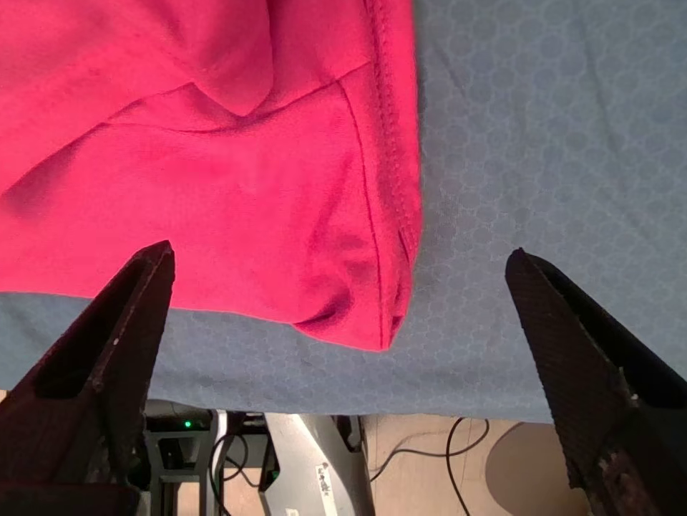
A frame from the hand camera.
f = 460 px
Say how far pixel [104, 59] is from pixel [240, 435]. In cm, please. 87.1cm
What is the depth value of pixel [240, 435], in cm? 88.0cm
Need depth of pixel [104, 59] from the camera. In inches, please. 4.7in
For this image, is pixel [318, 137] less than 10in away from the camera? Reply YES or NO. YES
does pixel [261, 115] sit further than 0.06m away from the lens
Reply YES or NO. YES
